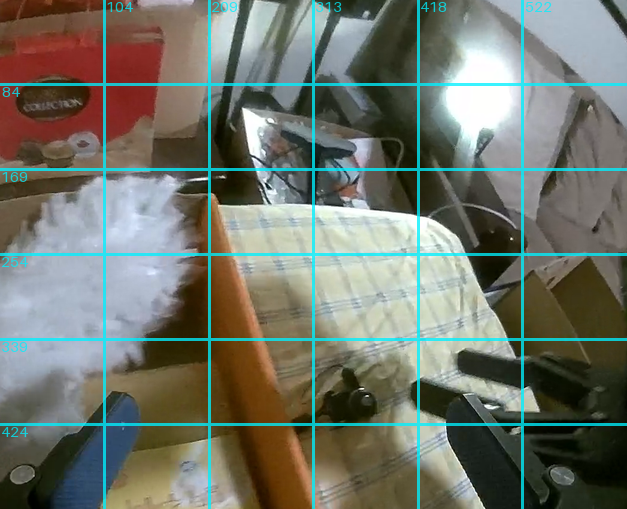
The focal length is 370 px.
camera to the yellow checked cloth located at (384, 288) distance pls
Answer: ~34.6 centimeters
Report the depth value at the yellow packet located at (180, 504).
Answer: ~12.5 centimeters
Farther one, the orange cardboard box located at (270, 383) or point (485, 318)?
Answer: point (485, 318)
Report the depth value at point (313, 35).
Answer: ~91.0 centimeters
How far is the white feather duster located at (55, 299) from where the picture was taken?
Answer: ~13.3 centimeters
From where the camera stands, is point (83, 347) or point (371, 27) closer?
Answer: point (83, 347)
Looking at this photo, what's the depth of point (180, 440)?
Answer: ~14.6 centimeters
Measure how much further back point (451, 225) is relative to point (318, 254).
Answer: ~28.8 centimeters
